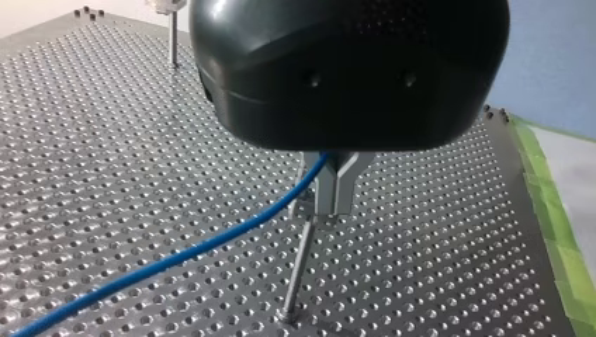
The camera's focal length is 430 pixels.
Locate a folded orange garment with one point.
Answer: Not visible.
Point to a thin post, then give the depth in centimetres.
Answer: (298, 274), 31.4 cm
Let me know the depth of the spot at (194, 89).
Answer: 63.4 cm.
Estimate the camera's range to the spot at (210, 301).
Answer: 34.2 cm.
